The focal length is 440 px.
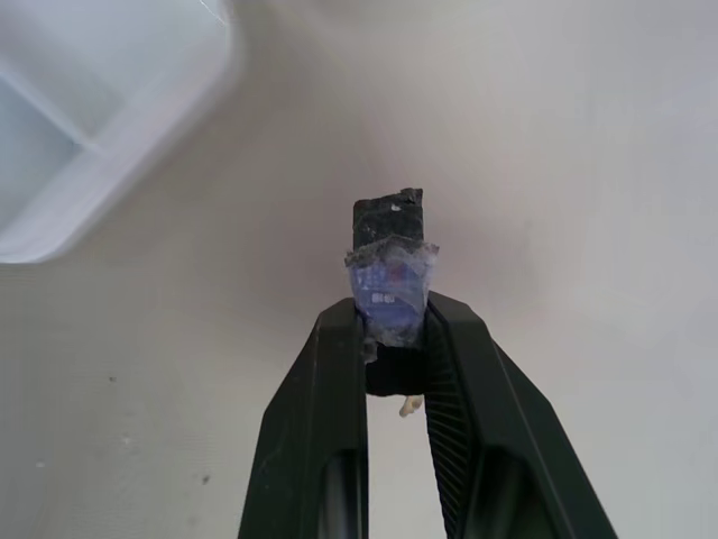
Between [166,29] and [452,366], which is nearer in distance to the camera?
[452,366]

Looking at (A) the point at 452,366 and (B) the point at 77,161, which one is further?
(B) the point at 77,161

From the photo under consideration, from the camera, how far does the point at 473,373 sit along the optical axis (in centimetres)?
6.7

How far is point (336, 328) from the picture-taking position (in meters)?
0.077

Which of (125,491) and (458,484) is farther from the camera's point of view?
(125,491)

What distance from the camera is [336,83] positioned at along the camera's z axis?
0.114 metres

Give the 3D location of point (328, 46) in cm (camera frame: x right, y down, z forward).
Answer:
(-0.6, -5.7, 11.4)

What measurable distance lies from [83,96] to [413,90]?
0.083 metres

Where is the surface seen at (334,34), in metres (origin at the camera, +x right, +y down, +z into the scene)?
(-0.004, -0.061, 0.114)

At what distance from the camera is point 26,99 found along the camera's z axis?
0.109 m

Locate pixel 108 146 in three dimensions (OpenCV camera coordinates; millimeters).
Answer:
(-60, -30, 109)

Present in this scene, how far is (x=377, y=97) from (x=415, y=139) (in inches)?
0.59

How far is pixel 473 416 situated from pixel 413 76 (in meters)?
0.089

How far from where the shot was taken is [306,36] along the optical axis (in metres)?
0.113

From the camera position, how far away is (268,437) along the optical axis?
6.2 centimetres

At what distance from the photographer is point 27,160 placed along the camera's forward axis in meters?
0.109

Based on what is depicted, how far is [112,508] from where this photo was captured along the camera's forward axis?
112 mm

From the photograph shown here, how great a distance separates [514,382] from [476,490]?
0.017 metres

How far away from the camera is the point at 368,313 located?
0.084 metres

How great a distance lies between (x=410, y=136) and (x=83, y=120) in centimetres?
8.2
